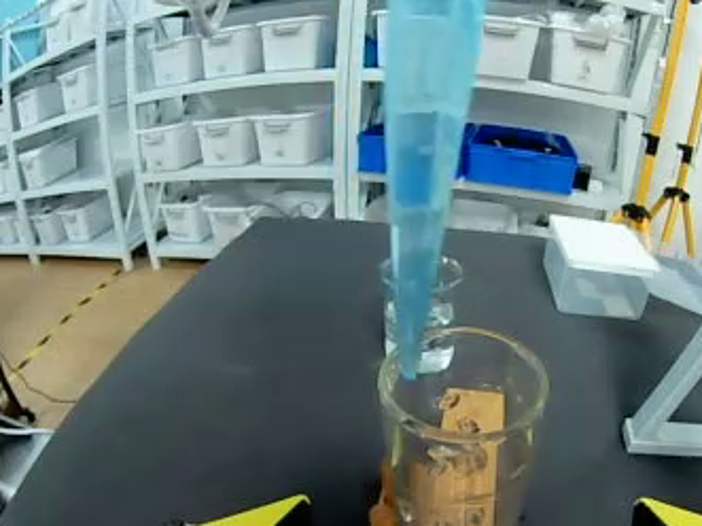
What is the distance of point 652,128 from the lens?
1.312 metres

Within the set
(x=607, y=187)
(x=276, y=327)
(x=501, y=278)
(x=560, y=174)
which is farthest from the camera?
(x=607, y=187)

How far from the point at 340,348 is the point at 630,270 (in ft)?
0.981

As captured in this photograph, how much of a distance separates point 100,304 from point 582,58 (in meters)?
2.437

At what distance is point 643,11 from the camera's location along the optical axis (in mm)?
1221

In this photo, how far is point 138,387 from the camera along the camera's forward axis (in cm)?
37.0

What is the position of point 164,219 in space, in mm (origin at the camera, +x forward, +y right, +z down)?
(2385, -1068, -279)

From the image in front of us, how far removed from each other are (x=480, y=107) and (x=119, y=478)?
216.8cm

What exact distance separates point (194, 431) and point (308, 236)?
14.41 inches

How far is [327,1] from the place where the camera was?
6.579ft

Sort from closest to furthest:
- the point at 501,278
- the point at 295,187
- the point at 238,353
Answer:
the point at 238,353 → the point at 501,278 → the point at 295,187

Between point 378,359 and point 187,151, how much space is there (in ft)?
6.759

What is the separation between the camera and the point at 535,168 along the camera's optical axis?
1558 mm

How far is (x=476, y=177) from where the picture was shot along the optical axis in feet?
5.413

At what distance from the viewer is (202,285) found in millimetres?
534

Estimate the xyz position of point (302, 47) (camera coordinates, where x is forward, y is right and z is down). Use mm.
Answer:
(1730, -254, -900)

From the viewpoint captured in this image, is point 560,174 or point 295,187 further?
point 295,187

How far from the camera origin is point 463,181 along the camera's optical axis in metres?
1.681

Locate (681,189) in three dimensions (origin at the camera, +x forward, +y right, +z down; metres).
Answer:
(1.487, 1.333, -0.375)

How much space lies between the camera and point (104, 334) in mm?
1878

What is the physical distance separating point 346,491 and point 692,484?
24.7 cm

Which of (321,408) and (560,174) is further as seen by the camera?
(560,174)

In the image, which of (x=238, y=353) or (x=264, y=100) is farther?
(x=264, y=100)
